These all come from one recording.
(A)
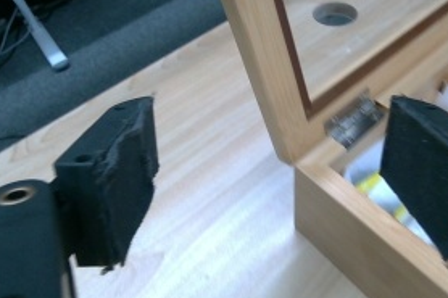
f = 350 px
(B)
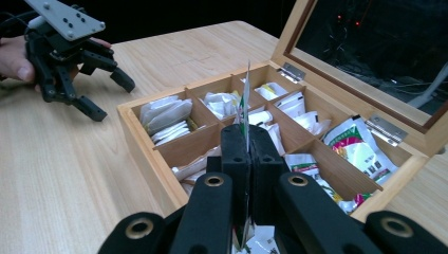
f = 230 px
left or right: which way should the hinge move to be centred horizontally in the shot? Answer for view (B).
Left
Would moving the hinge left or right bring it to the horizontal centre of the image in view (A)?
Left
